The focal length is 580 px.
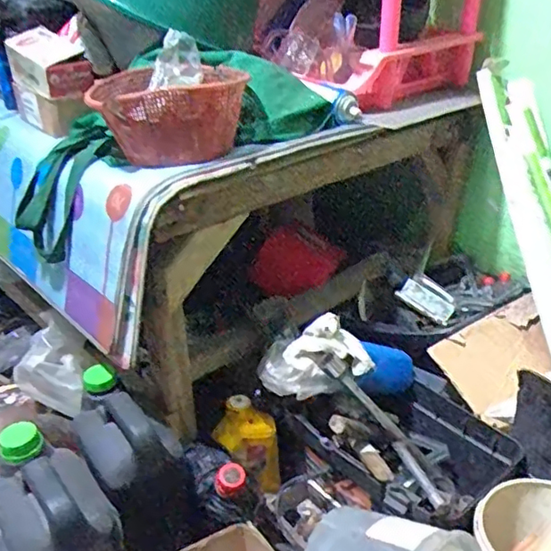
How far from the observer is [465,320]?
3.378ft

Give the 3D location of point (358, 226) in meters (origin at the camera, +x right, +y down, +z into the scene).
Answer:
(0.149, -0.089, 1.036)

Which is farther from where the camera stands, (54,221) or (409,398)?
(409,398)

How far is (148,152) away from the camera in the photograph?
2.625 feet

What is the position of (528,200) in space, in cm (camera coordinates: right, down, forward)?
(41.9, -12.5, 96.0)

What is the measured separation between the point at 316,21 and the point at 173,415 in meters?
0.712

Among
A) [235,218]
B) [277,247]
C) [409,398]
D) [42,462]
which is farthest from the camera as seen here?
[409,398]

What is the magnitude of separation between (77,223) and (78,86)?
0.275 meters

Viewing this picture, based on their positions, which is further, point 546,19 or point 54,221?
point 546,19

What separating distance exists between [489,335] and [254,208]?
471 millimetres

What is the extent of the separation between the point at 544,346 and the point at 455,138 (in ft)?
1.313

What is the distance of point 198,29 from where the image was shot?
50.67 inches

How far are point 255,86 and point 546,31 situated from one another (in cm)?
51.9

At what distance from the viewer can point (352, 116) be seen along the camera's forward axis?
871 millimetres

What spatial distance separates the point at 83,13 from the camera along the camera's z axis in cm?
99.6

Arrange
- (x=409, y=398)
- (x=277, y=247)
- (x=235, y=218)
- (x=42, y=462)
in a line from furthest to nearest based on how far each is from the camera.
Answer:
1. (x=409, y=398)
2. (x=277, y=247)
3. (x=235, y=218)
4. (x=42, y=462)

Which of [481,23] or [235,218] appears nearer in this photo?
[235,218]

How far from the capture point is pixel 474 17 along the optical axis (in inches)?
40.39

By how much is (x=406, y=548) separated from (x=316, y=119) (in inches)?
22.88

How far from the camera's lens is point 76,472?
82.2 cm

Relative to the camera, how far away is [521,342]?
3.237 ft

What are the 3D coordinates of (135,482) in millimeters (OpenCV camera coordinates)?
(-188, 279, 778)

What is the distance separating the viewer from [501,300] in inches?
42.96
